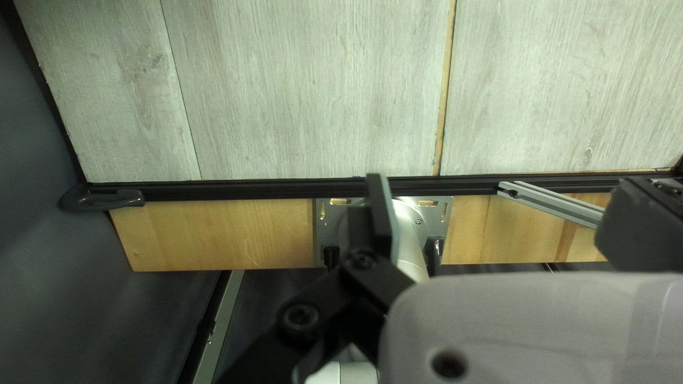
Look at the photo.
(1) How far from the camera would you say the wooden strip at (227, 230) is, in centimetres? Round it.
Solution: Looks like 55cm.
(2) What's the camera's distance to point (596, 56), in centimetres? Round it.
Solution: 43cm from the camera.
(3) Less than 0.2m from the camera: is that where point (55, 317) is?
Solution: No
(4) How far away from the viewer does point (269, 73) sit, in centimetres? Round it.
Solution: 44cm from the camera.
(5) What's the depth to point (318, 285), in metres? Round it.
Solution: Depth: 0.11m.
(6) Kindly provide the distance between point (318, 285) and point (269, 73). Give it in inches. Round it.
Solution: My estimate is 15in.
